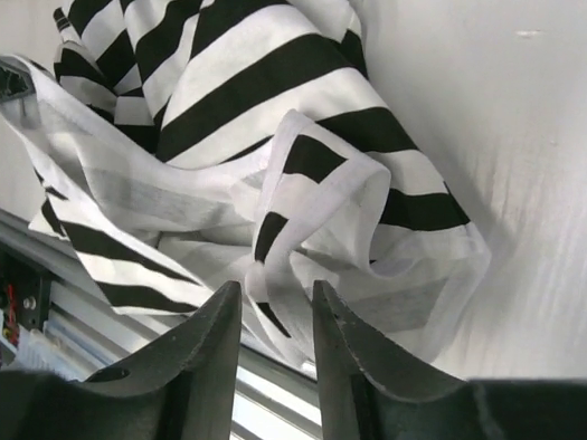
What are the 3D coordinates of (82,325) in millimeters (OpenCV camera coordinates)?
(-197, 99, 402)

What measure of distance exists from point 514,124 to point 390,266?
8.1cm

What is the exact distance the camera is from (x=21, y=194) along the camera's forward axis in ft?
1.54

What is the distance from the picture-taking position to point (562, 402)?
0.03 m

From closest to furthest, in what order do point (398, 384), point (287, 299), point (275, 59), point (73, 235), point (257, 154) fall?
point (398, 384) → point (287, 299) → point (275, 59) → point (257, 154) → point (73, 235)

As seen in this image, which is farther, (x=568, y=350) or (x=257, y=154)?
(x=257, y=154)

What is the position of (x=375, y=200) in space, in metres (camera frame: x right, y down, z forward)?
(0.033, -0.008, 0.181)

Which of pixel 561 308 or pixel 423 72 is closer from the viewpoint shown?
pixel 561 308

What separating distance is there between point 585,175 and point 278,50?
14.0 centimetres

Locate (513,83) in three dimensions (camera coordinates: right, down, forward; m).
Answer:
(0.094, -0.059, 0.188)

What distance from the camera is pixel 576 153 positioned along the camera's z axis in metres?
0.18

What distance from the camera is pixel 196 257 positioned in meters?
0.26

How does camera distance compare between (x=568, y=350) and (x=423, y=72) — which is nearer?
(x=568, y=350)

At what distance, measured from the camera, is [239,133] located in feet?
0.82

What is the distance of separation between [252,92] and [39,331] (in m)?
0.36

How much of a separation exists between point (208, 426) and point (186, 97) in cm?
20.1

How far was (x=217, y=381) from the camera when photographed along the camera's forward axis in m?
0.09

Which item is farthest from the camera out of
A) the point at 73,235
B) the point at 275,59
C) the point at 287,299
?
the point at 73,235

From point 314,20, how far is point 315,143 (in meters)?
0.07

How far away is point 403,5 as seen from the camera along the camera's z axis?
0.21 meters

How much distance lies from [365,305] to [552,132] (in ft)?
0.35

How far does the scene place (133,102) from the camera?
0.30 meters

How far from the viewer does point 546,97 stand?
0.595ft
